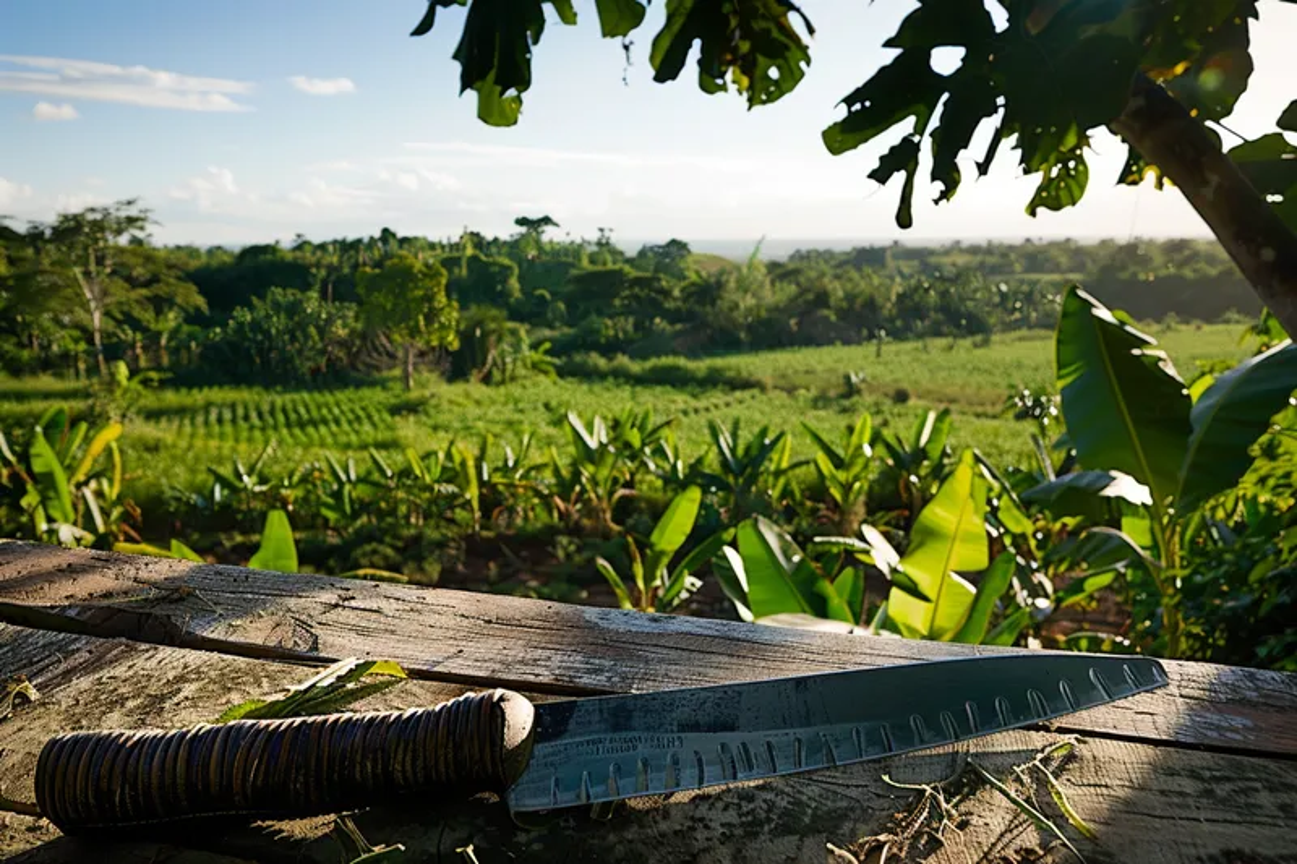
Counting whichever dimension is longest, which is bigger, the machete blade or the machete handle at column 284, row 764?

Of the two objects, the machete blade and the machete handle at column 284, row 764, the larger is the machete blade.

Give me a length estimate for the machete. Use millimeters. Roughly is fine.

In the real world, the longest dimension of the machete is about 386 millimeters.

From the camera, how far is the machete (millimeters)? Roughly is fine.

Looking through the camera, the machete is about 350 millimeters away.

I want to know how far the machete blade is from the camera. Use millimeters. Roughly is fine.

The image puts the machete blade at a depth of 365 millimeters.

